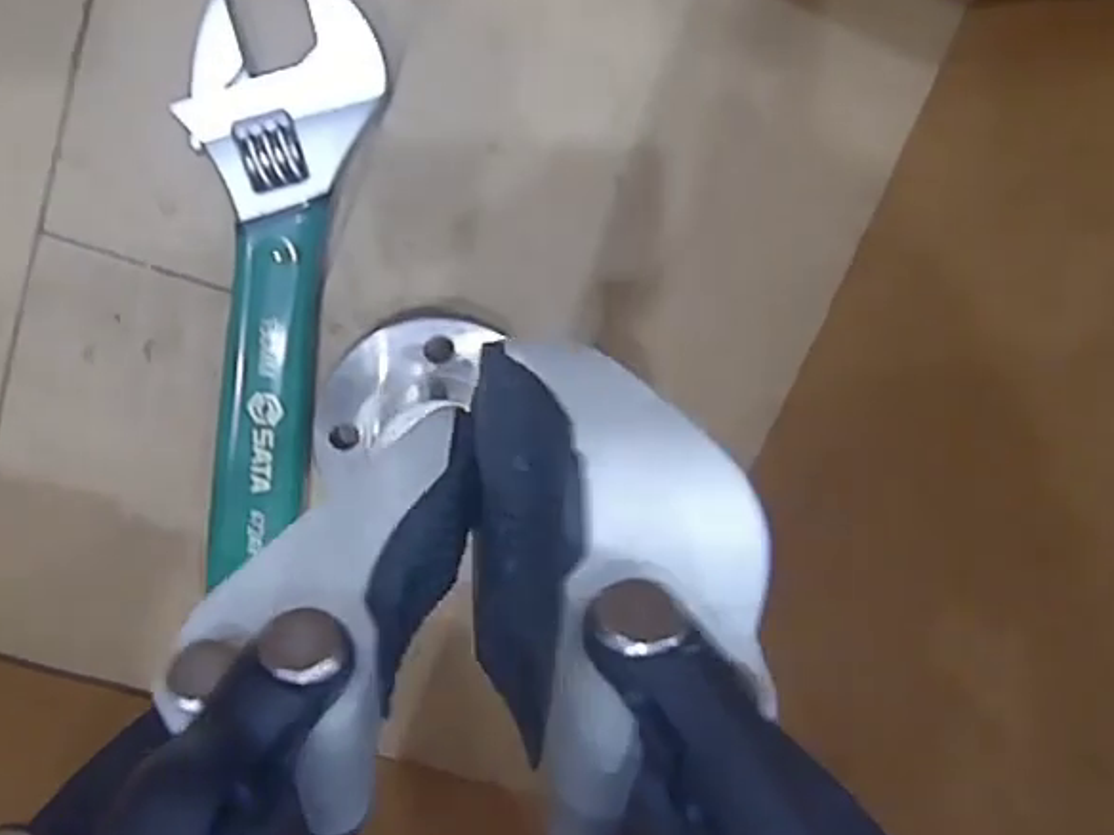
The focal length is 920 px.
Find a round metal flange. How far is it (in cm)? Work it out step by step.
Pixel: (418, 366)
Edge pixels: (316, 420), (495, 330)
Span in the image = sqrt((495 - 316)^2 + (420 - 330)^2) = 200 px
Actual span ≈ 4.5 cm
Distance from the camera = focal length * actual span / span in the image = 920 * 4.5 / 200 = 20.7 cm
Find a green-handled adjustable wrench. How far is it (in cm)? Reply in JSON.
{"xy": [275, 136], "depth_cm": 18.5}
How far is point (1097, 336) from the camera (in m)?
0.136
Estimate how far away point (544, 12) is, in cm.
19.1
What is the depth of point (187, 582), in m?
0.230
